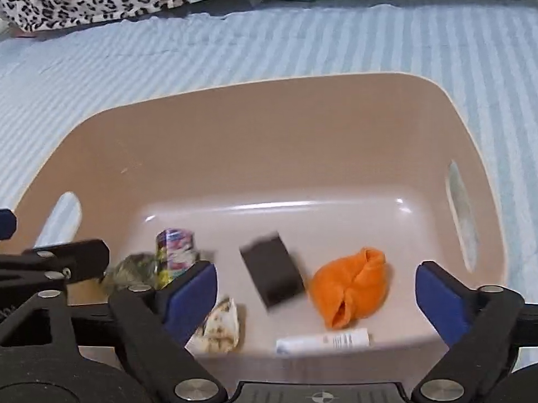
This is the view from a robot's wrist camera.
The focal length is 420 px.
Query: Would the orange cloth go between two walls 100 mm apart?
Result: Yes
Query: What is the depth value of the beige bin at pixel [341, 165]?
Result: 329 mm
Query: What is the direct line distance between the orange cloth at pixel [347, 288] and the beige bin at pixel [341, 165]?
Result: 105 mm
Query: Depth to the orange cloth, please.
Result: 262 mm
